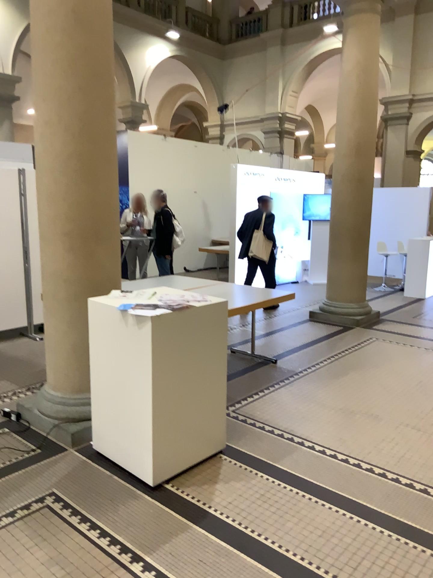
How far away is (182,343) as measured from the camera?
2.69 metres

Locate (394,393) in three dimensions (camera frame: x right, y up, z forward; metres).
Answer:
(1.48, -0.88, 4.02)

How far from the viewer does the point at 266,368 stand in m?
4.62

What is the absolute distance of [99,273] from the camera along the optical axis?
128 inches

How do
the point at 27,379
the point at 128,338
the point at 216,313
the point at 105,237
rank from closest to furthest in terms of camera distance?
the point at 128,338, the point at 216,313, the point at 105,237, the point at 27,379

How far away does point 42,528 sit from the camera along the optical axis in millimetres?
2334

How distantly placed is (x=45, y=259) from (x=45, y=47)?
1316 millimetres

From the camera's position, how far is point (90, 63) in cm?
300

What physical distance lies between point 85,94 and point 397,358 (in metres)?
3.74

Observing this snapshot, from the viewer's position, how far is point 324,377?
4.39 metres

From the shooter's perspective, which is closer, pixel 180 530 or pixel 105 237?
pixel 180 530

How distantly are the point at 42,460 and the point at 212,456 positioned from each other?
104cm

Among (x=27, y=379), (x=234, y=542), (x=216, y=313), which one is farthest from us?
(x=27, y=379)

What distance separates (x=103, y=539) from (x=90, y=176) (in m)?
2.10

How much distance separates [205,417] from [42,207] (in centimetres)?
171

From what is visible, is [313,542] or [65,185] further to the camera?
[65,185]

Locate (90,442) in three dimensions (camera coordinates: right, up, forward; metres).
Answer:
(-0.83, -1.01, 3.12)

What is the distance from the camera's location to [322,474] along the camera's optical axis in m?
2.83

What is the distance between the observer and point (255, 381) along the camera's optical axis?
4289 millimetres

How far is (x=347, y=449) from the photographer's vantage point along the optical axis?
3119mm

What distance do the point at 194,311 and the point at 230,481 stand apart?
100 centimetres

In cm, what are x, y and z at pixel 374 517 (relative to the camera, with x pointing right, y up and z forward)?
(80, -117, 245)

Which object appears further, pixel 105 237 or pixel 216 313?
pixel 105 237
